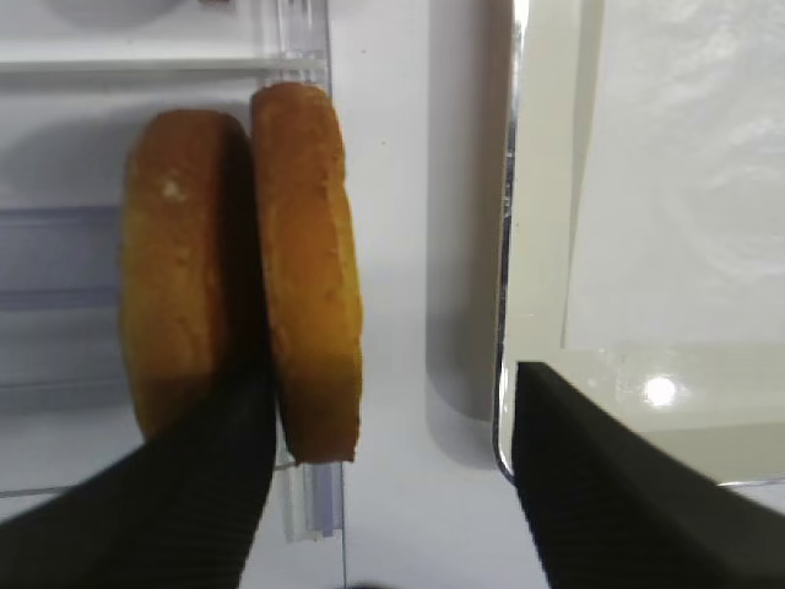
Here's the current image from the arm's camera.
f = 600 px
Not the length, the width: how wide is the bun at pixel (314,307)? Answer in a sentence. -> I'd put it at 1.8 cm.
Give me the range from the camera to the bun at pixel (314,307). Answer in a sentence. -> It's roughly 11.6 cm from the lens.
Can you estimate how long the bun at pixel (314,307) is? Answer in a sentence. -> My estimate is 8.3 cm.
